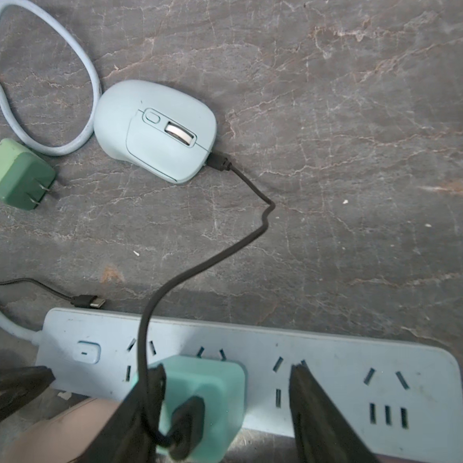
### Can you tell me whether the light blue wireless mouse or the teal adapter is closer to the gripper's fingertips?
teal adapter

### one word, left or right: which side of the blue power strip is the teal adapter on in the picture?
left

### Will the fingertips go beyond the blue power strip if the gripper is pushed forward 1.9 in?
Yes.

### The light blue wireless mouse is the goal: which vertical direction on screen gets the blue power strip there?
up

